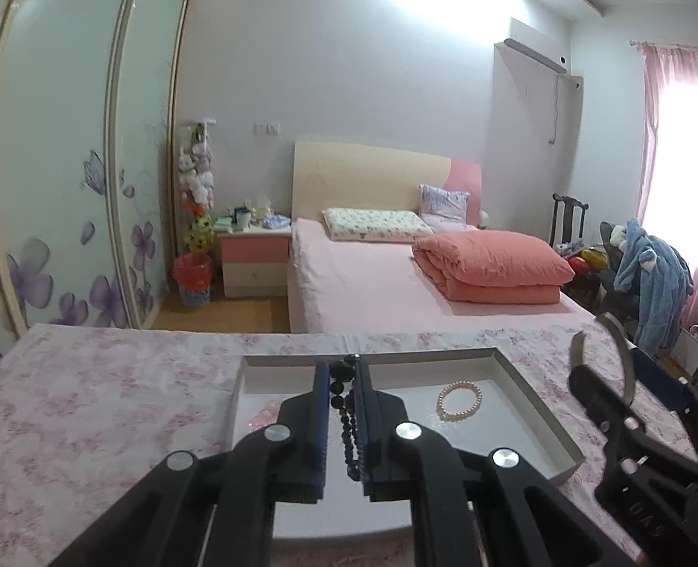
Okay, the spot at pixel (x=583, y=468) versus the spot at pixel (x=371, y=175): which one's closer to the camera?
spot at pixel (x=583, y=468)

In terms of distance to the camera, which is greater: the spot at pixel (x=167, y=377) or the spot at pixel (x=270, y=186)?
spot at pixel (x=270, y=186)

How far back from the lens is the spot at pixel (x=480, y=81) (m)? Leave out the unit.
2.08

Say the depth of the spot at pixel (x=306, y=158). Answer in m. Leave out the unit.
2.05

Report the depth value at the spot at pixel (x=266, y=131). Answer in m. Leave out the unit.
1.97

For the log: distance between the spot at pixel (x=270, y=186) and the spot at pixel (x=266, y=131) (m)? Leave out the unit.
0.40

